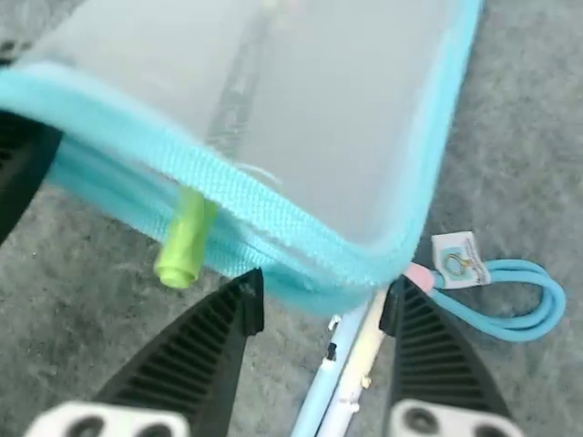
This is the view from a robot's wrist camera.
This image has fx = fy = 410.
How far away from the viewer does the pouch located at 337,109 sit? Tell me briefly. 190 mm or so.
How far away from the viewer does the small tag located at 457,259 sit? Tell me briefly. 223 mm or so.
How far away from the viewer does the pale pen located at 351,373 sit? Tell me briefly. 205 mm or so.
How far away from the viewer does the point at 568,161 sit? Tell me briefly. 232 mm or so.
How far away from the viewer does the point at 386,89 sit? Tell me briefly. 195 mm or so.
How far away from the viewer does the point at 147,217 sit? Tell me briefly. 137 mm or so.
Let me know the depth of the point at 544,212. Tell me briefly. Its depth is about 229 mm.
